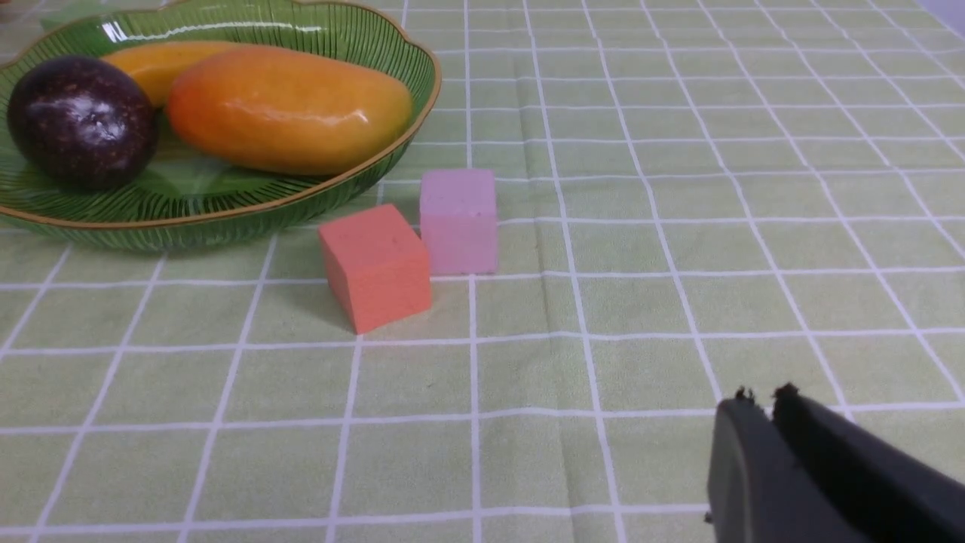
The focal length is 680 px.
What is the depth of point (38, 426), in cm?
25.6
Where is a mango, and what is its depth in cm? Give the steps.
Location: (289, 111)
Edge pixels: (171, 88), (400, 135)
Span in pixels = √((400 - 171)² + (135 - 88)²) = 234 px
True span ≈ 12.0 cm
Distance = focal length × true span / span in pixels = 680 × 12.0 / 234 = 34.9 cm
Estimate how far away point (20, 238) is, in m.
0.337
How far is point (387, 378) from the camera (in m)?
0.275
